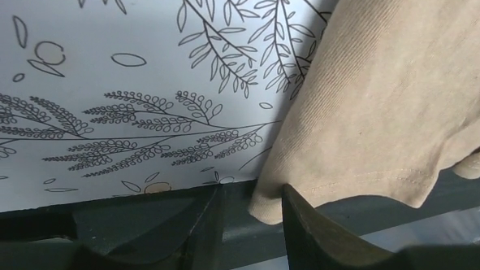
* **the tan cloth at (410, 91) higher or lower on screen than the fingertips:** Higher.
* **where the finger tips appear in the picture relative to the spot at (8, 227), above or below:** Above.
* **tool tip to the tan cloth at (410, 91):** 80 mm.
